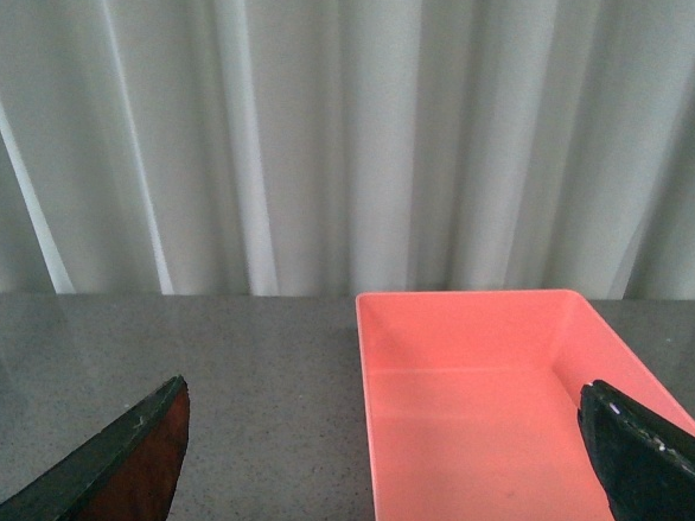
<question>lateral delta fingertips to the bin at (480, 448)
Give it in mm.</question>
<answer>That's 130 millimeters right.</answer>
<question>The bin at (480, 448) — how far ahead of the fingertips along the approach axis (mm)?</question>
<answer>The bin at (480, 448) is 242 millimeters ahead.</answer>
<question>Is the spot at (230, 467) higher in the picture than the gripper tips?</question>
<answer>No.</answer>
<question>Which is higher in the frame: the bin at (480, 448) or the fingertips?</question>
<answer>In the frame, the fingertips appear higher than the bin at (480, 448).</answer>
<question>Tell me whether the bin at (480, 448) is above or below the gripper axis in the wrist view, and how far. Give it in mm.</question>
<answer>295 millimeters down.</answer>
